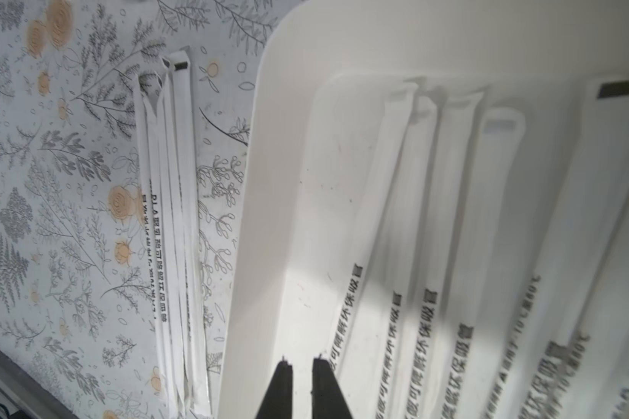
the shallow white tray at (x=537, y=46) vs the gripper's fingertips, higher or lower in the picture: higher
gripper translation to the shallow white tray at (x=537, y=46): right 8.2 centimetres / up 10.1 centimetres / forward 4.5 centimetres
